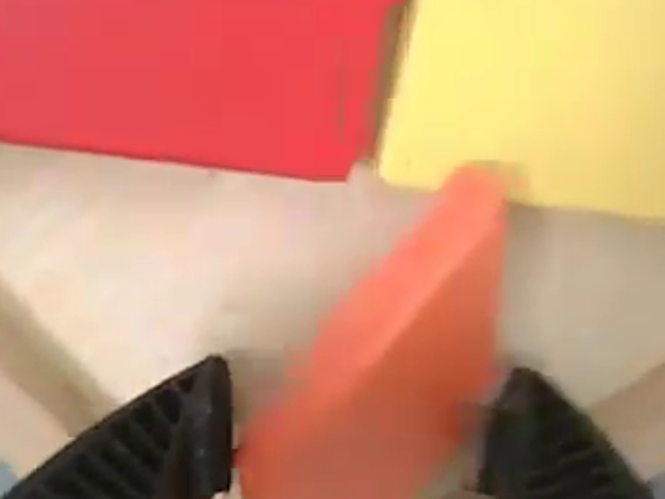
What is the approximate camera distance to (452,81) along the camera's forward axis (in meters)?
0.10

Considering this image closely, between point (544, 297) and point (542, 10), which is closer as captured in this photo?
point (542, 10)

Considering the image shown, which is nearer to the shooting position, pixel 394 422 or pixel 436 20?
pixel 436 20

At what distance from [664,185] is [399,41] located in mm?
36

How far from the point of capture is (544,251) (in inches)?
4.48

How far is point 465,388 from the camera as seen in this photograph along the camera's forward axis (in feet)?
0.38

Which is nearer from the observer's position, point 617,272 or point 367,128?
point 367,128

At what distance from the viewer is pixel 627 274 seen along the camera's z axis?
0.12m

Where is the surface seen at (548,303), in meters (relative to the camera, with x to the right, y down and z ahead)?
(0.029, 0.007, 0.117)

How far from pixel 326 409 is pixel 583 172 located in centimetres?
4.2

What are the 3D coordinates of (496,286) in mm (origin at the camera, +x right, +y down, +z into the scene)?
(20, 4, 106)

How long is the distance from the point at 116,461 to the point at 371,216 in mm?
42

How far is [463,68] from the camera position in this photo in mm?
97

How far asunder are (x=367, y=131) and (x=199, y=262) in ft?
0.10

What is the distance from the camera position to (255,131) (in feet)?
0.31

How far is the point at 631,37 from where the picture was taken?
9.7 centimetres

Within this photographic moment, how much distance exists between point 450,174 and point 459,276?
12 mm

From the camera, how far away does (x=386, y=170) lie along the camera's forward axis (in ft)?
0.34

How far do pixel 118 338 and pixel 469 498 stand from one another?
56 mm

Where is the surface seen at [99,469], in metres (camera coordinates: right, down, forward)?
(-0.026, 0.025, 0.097)

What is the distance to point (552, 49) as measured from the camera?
97 millimetres
